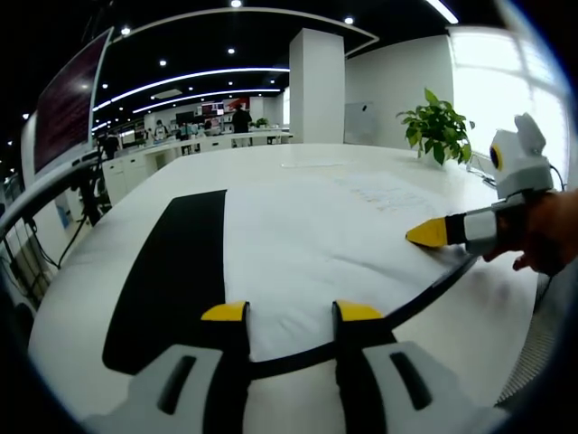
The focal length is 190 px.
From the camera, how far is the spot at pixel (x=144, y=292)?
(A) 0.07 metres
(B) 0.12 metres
B
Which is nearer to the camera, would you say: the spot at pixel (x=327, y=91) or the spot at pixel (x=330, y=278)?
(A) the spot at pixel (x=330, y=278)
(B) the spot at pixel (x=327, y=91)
A
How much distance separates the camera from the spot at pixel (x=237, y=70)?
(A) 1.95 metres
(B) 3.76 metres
B
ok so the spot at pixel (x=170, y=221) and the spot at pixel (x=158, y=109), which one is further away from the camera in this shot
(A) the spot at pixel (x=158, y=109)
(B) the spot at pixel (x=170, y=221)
A
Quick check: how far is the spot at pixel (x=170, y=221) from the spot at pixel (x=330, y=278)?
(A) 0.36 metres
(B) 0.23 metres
B
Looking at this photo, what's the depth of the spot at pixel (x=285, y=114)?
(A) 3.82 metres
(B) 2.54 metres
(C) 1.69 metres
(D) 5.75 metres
D
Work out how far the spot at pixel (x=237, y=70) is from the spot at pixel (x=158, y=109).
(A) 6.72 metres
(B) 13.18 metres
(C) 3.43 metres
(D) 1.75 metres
C
